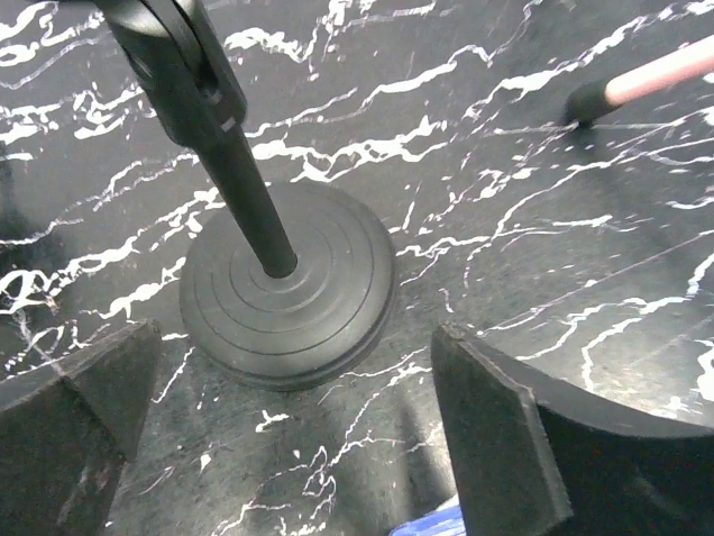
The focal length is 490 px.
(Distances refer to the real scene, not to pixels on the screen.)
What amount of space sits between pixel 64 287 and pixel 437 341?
22.4 cm

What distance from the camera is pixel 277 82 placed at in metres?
0.320

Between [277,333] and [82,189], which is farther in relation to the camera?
[82,189]

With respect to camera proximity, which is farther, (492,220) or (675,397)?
(492,220)

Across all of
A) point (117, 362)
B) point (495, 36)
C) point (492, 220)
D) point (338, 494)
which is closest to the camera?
point (117, 362)

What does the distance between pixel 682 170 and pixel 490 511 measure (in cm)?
23.7

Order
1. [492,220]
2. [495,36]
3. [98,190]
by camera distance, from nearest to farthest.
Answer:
[492,220], [98,190], [495,36]

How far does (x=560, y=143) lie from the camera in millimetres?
279

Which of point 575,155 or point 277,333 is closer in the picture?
point 277,333

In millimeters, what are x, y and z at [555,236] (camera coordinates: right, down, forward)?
(99, -16, 254)

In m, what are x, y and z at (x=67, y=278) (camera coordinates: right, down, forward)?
(-0.167, 0.006, 0.267)

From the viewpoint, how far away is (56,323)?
254mm

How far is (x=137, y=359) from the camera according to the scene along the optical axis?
0.125 metres

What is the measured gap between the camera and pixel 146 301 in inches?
10.06

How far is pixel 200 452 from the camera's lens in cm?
21.9

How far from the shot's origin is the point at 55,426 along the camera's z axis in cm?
8.4

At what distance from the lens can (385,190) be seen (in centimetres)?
27.5

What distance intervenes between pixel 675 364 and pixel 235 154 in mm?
206

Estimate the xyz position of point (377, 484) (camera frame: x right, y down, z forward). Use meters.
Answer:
(0.008, 0.093, 0.208)

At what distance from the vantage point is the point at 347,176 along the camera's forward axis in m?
0.282

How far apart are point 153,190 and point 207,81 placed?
0.193 m

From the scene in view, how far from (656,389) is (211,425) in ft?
0.650
